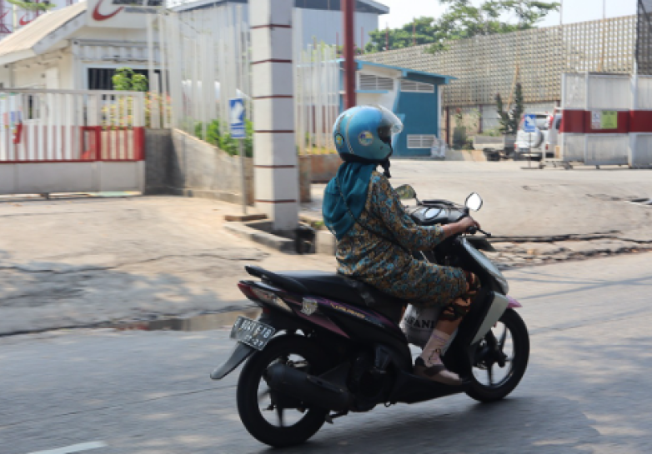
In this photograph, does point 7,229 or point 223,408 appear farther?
point 7,229

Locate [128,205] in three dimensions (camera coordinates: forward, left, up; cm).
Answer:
(1268, 294, 32)

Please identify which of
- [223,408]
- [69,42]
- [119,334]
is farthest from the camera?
[69,42]

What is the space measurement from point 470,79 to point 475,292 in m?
33.9

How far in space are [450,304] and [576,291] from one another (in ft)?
15.4

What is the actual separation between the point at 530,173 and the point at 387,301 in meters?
16.4

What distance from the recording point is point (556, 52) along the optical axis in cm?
3322

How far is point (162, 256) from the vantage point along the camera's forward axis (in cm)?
973

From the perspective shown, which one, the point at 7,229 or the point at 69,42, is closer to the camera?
the point at 7,229

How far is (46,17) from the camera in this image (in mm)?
22647

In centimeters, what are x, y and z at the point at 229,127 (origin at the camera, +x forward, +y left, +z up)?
(1278, 145, 149)

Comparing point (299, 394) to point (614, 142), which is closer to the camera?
point (299, 394)

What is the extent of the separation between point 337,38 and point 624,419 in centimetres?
3814

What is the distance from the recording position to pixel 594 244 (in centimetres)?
1190

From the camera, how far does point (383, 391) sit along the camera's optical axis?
4337mm

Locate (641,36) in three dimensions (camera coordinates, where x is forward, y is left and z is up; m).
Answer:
(26.68, -9.91, 5.99)

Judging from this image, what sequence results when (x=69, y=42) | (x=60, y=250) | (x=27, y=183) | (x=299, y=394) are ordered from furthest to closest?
(x=69, y=42) > (x=27, y=183) > (x=60, y=250) > (x=299, y=394)

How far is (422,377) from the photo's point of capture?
14.5 ft

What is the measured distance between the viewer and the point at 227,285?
890 cm

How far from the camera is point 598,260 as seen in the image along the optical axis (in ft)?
36.2

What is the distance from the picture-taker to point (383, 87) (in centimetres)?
3442

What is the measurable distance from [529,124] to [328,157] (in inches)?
668

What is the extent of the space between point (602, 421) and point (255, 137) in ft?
25.5
